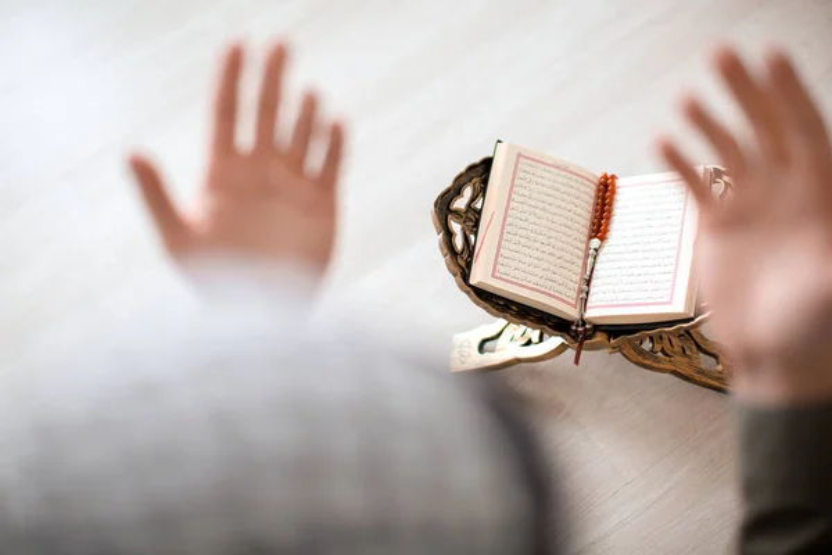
The depth of the open quran is 1.36 meters.
The range from the camera to the carved wooden book stand is 1.35 meters.
In camera coordinates, the bead tassel has a depth of 1.37 meters.
